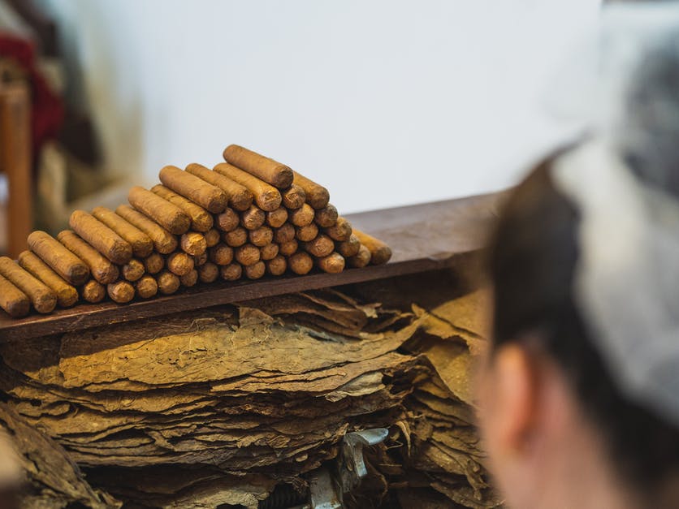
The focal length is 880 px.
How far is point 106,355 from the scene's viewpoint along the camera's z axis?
2.05 m

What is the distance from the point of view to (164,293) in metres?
2.10

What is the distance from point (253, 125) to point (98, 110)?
2414mm

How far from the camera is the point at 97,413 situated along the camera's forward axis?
2005 mm

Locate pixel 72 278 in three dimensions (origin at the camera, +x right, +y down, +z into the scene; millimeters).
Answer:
(-602, 53, 2040)

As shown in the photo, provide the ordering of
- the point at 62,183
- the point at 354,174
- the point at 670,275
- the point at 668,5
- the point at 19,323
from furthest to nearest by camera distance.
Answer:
the point at 62,183
the point at 354,174
the point at 19,323
the point at 668,5
the point at 670,275

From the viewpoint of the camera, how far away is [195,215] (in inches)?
79.9

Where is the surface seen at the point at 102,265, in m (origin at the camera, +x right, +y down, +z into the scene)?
(-0.53, 0.02, 2.03)

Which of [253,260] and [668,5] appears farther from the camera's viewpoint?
[253,260]

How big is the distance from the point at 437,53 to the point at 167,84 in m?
2.22

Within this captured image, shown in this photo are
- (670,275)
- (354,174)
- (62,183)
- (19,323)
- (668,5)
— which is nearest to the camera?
(670,275)

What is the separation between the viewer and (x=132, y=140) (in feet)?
19.8

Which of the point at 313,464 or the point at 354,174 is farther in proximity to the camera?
the point at 354,174

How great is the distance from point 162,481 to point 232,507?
22 centimetres

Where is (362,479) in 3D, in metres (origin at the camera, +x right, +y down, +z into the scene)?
(0.05, 0.53, 2.08)

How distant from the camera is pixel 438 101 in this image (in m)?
3.77

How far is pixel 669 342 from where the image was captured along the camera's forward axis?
820 mm

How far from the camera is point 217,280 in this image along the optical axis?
2186mm

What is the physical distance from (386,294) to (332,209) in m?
0.36

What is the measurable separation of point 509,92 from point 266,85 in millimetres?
1359

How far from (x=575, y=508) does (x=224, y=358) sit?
127 centimetres

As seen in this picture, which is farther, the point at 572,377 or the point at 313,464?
the point at 313,464

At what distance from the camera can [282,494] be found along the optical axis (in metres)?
2.18
